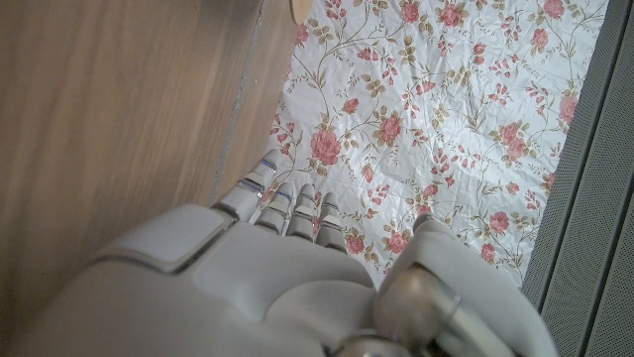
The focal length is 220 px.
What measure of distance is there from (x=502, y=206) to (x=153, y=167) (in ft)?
2.606

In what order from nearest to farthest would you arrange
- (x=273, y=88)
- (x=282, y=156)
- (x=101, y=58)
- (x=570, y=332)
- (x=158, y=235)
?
(x=158, y=235)
(x=101, y=58)
(x=273, y=88)
(x=282, y=156)
(x=570, y=332)

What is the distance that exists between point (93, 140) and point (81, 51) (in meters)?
0.038

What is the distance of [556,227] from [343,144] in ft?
4.595

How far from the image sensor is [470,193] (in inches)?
24.16

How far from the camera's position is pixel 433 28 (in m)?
0.581

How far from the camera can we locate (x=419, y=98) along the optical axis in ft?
1.943

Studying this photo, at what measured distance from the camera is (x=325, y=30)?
0.552 meters

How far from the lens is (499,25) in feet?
1.977

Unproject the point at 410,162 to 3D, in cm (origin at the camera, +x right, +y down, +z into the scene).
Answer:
(24.1, -5.9, 59.3)

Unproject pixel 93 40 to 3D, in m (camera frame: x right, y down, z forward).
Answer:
(-0.101, -0.060, 0.098)

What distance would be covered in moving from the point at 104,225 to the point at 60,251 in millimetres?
24

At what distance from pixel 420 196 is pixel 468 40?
1.343 feet

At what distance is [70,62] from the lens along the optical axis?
0.303 feet

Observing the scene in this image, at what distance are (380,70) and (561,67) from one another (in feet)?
1.750

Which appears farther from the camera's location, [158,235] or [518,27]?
[518,27]

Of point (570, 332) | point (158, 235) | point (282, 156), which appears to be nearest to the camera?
point (158, 235)

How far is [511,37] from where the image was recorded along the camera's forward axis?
1.998 ft

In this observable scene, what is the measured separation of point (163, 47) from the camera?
5.46 inches

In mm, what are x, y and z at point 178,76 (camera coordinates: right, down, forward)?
(-103, -73, 160)

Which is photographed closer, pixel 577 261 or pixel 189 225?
pixel 189 225

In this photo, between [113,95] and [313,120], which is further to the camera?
[313,120]

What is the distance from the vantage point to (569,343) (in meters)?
1.034
